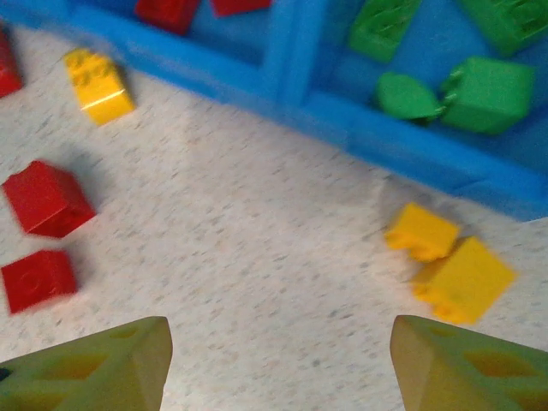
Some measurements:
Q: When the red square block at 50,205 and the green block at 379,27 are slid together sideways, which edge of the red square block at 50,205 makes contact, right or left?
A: right
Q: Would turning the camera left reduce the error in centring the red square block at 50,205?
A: yes
